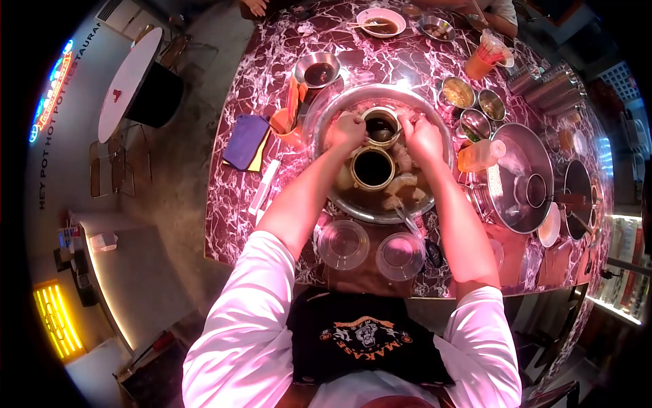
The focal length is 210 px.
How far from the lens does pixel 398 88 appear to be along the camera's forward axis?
58.5cm

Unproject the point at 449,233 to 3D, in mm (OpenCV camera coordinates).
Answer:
(199, 49, 349)

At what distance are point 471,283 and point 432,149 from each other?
26.3 centimetres

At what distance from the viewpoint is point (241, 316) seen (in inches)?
7.62

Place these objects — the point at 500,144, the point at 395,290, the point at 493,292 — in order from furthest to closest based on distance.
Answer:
1. the point at 395,290
2. the point at 500,144
3. the point at 493,292

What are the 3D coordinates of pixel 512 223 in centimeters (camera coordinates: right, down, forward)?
(61.9, 5.9, 57.3)

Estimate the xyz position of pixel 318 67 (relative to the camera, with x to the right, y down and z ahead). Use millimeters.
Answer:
(-80, -458, 568)

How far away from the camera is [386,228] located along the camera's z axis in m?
0.598

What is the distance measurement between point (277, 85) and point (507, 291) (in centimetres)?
111.1

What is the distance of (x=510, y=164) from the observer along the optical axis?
56.1 centimetres

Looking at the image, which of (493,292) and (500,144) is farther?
(500,144)

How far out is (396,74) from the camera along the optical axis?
0.585m

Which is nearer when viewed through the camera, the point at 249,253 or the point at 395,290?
the point at 249,253

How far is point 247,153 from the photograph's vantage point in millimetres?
608

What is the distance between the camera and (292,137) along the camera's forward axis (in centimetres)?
60.8

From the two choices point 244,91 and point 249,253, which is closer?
point 249,253

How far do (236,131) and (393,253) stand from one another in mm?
648

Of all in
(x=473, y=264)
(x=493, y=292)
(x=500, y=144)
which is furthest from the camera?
(x=500, y=144)

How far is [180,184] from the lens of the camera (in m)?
1.519

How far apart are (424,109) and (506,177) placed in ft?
1.259

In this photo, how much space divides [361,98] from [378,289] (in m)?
0.619

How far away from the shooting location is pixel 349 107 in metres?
0.637

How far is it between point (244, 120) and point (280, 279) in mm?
567
